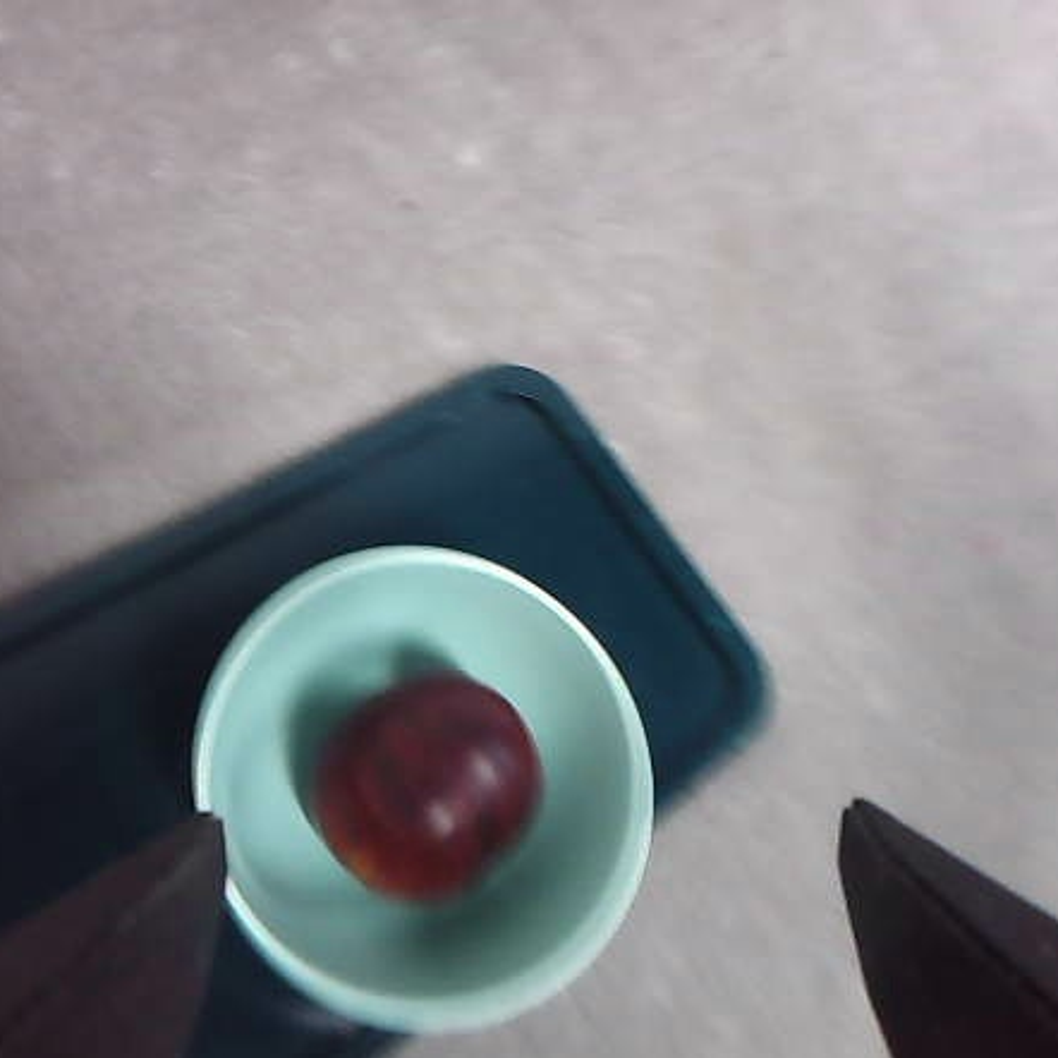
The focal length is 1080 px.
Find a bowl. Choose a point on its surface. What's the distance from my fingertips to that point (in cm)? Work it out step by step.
Where the fingertips would meet: at (545, 837), depth ≈ 12.3 cm
Bowl: at (286, 867), depth ≈ 31.2 cm
Ahead = object depth - fingertip depth = 31.2 - 12.3 = 18.9 cm
Right of the fingertips ≈ -7.3 cm
Down from the fingertips ≈ 5.4 cm
Total distance = √(ahead² + right² + down²) = √(18.9² + (-7.3)² + 5.4²) = 21.0 cm
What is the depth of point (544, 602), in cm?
31.6
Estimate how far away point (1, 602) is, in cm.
31.7
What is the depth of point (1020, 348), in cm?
51.2
